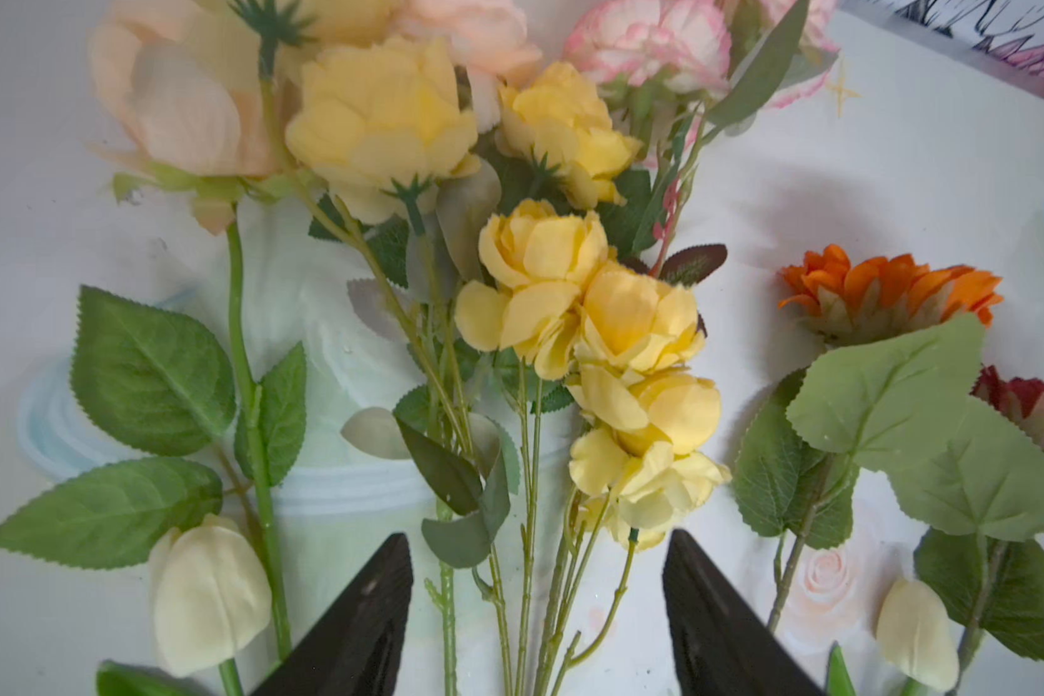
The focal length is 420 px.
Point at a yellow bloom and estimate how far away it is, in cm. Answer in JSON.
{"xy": [557, 122], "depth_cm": 16.1}
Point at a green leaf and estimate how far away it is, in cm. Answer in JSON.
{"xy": [95, 523], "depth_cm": 13.0}
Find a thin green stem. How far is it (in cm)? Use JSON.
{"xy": [249, 390], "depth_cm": 15.9}
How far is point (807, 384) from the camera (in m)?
0.20
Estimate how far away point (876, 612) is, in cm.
24.1
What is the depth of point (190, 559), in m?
0.14
